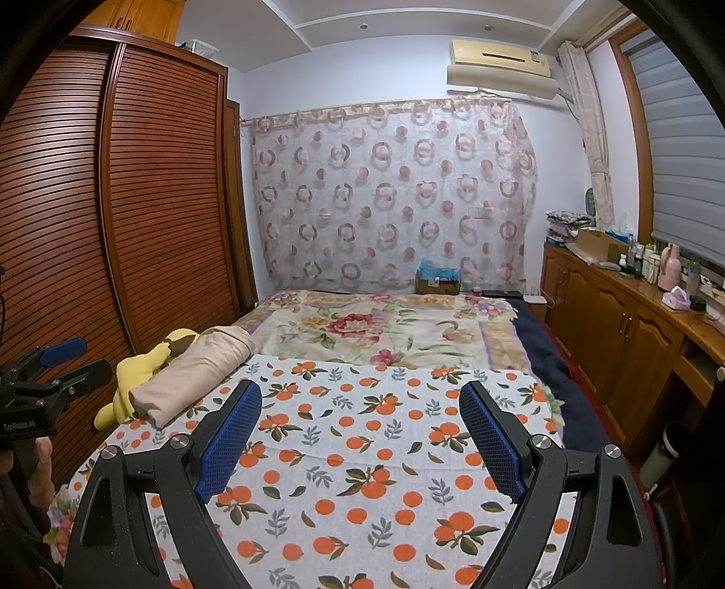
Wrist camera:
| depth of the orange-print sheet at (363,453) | 12.1 inches. |
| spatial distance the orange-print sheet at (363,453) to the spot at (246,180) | 92.2 inches. |
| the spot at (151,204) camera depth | 30.7 inches. |
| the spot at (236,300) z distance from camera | 55.2 inches. |
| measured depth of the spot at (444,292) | 73.0 inches. |
